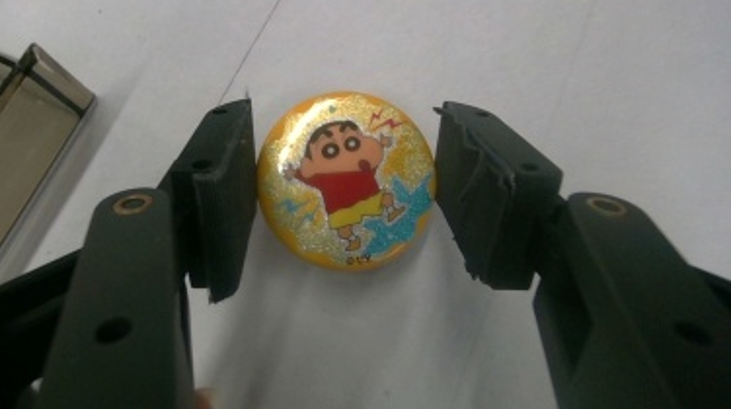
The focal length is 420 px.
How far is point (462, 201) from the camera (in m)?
0.091
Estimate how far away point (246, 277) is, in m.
0.111
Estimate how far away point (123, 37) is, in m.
0.129
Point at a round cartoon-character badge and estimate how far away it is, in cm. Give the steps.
Location: (344, 162)
Edges: (346, 92), (346, 269)
Span in pixels = 269 - 92 = 177 px
Physical span ≈ 4.1 cm
Depth = focal length * physical span / span in pixels = 420 * 4.1 / 177 = 9.7 cm
